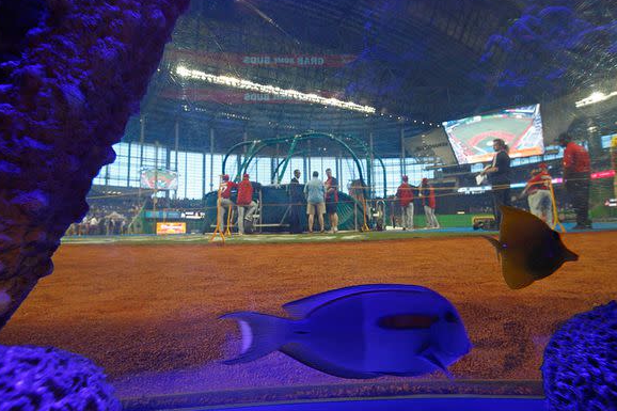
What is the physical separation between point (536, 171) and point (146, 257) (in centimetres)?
135

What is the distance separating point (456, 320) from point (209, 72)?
3.68 feet

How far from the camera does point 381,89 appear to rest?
108 cm

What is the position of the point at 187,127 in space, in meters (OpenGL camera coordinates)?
(-0.56, 0.36, -1.28)

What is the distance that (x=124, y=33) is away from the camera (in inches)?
16.0

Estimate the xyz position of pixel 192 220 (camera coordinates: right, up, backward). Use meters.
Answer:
(-0.71, -0.09, -1.68)

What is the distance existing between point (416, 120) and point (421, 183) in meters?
0.31

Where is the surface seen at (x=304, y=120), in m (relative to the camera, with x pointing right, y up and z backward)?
(-0.01, 0.35, -1.12)

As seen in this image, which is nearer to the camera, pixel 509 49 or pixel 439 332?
pixel 439 332

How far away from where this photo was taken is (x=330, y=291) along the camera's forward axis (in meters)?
0.46

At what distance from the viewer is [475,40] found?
83 cm

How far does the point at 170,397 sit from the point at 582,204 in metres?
1.21

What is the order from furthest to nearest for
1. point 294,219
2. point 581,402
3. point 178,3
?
1. point 294,219
2. point 178,3
3. point 581,402

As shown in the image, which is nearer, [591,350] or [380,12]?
[591,350]

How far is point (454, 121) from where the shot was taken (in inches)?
42.1

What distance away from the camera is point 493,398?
0.49 m

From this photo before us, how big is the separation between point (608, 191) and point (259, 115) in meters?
1.26

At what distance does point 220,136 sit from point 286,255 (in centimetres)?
60

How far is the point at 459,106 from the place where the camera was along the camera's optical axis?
1.03 meters

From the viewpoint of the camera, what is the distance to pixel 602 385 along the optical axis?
0.27 meters

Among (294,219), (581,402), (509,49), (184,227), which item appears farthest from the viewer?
(184,227)

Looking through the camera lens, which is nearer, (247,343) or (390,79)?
(247,343)

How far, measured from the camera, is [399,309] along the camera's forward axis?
0.42m
